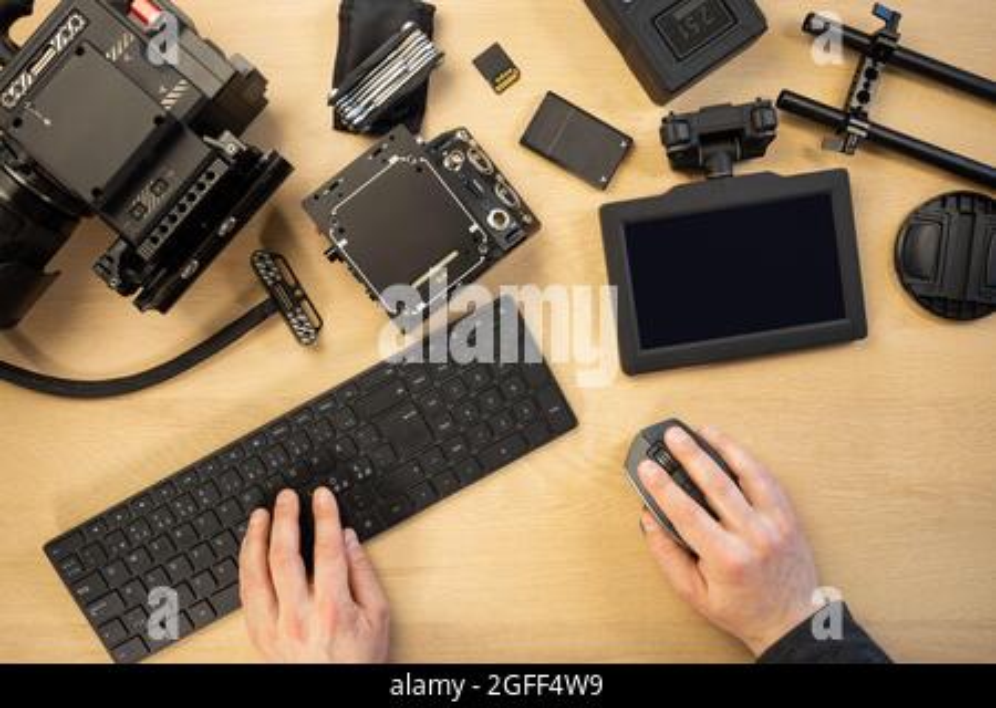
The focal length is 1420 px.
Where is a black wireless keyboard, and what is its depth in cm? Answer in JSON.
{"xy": [306, 452], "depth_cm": 102.4}
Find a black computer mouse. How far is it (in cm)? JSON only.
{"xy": [671, 467], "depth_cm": 100.6}
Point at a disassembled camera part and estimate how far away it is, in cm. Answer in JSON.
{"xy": [421, 220], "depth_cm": 97.6}
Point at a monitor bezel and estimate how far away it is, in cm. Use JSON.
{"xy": [731, 202], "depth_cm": 100.5}
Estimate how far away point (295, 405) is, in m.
1.03
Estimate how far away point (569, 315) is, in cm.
103.1
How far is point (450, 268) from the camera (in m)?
0.98
